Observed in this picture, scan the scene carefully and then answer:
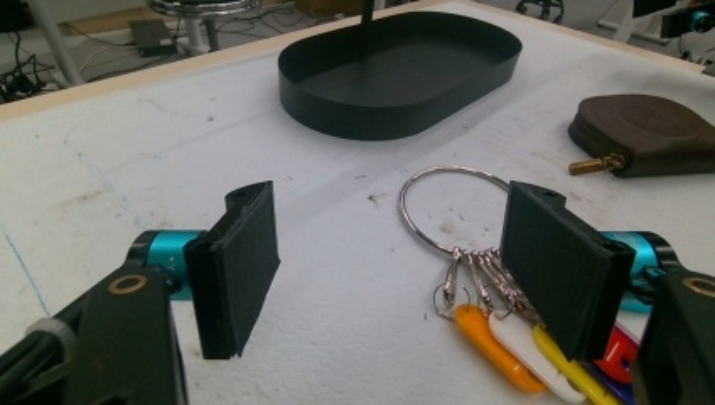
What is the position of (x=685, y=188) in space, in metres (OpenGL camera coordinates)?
(0.251, 0.010, -0.276)

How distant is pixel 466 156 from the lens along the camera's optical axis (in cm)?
28.3

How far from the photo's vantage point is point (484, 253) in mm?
207

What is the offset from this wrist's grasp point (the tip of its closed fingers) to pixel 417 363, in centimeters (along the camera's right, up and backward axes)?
(1.6, -6.4, -4.6)

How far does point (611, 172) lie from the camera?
0.281 m

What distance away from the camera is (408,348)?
0.535 ft

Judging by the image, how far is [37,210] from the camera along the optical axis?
207 mm

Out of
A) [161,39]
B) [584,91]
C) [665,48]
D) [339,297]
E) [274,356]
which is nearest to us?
[274,356]

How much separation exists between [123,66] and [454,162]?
1950 mm

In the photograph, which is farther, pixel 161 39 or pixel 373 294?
pixel 161 39

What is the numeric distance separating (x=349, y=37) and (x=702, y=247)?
0.345 m

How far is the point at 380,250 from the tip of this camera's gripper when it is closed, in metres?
0.095

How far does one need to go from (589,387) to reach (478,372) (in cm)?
4.6

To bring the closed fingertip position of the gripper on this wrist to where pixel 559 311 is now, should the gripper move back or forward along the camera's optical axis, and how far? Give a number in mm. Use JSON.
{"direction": "back", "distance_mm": 28}

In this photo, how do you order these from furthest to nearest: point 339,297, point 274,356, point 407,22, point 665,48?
point 665,48, point 407,22, point 339,297, point 274,356

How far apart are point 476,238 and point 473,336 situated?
0.067m

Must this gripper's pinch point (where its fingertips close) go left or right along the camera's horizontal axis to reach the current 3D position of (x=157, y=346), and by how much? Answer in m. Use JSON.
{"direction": "left", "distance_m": 0.039}

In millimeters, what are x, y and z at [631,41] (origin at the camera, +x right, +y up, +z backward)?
(1953, 1131, -2564)

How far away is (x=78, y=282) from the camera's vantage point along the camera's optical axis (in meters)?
0.174

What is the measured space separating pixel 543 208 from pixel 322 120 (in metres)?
0.214

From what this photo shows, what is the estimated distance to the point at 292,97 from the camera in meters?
0.290

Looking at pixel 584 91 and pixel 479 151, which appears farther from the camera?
pixel 584 91

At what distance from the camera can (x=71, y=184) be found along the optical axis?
0.224 m

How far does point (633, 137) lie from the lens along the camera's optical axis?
0.896 feet

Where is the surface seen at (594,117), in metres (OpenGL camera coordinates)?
(0.194, 0.068, -0.295)

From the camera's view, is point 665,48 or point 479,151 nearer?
point 479,151

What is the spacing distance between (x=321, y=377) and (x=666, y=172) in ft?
0.983
